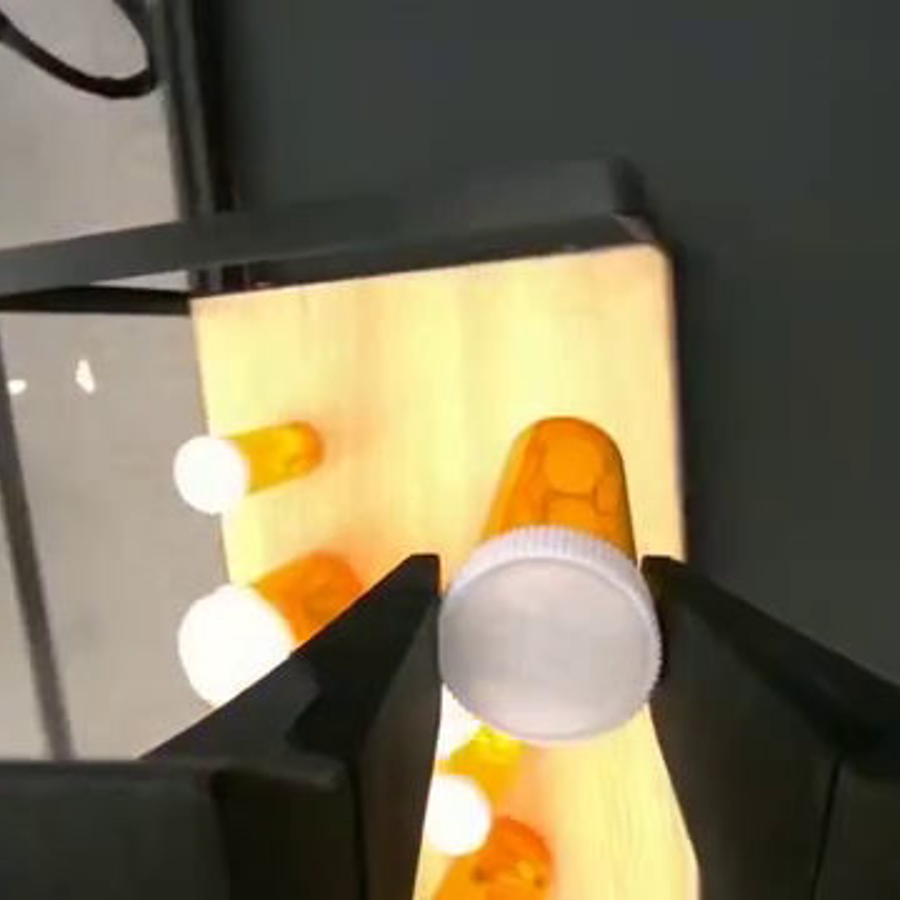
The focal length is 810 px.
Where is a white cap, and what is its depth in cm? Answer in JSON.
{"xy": [551, 623], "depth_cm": 8.9}
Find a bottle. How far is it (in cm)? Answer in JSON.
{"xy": [238, 463], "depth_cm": 27.3}
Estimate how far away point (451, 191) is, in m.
0.158
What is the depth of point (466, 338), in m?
0.302
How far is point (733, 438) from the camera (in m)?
0.320
